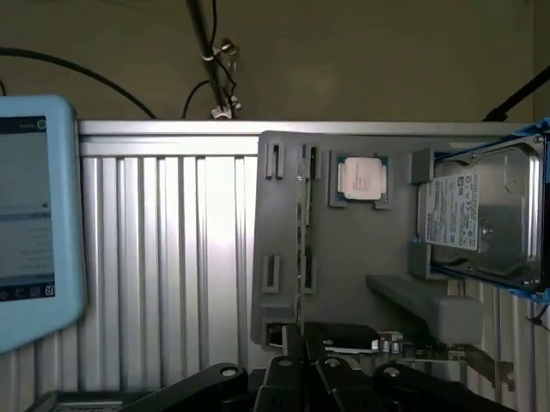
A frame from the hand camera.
**Question:** Between pixel (245, 45) and pixel (101, 171), what's closest to the camera?
1. pixel (101, 171) 2. pixel (245, 45)
**Answer:** 1. pixel (101, 171)

**Question:** Find the depth of pixel (366, 193).
1. 33.8 centimetres 2. 20.2 centimetres
**Answer:** 1. 33.8 centimetres

**Question:** Along the viewing direction, how far away is pixel (406, 13)?
1. 262.3 centimetres 2. 124.6 centimetres 3. 552.0 centimetres
**Answer:** 2. 124.6 centimetres

**Question:** What's the distance from my viewpoint to pixel (539, 174)?
1. 13.2 centimetres 2. 53.3 centimetres 3. 21.0 centimetres 4. 33.5 centimetres
**Answer:** 3. 21.0 centimetres

**Question:** please estimate depth for pixel (349, 39)
1. 82.5 centimetres 2. 55.7 centimetres 3. 37.6 centimetres 4. 122.2 centimetres
**Answer:** 4. 122.2 centimetres

**Question:** distance from camera to pixel (47, 294)?
1. 83.3 centimetres 2. 49.8 centimetres 3. 29.8 centimetres 4. 17.8 centimetres
**Answer:** 3. 29.8 centimetres

**Question:** Between pixel (406, 13) and pixel (539, 174), what's the distance?
1. 278.6 centimetres 2. 598.0 centimetres 3. 129.8 centimetres
**Answer:** 3. 129.8 centimetres

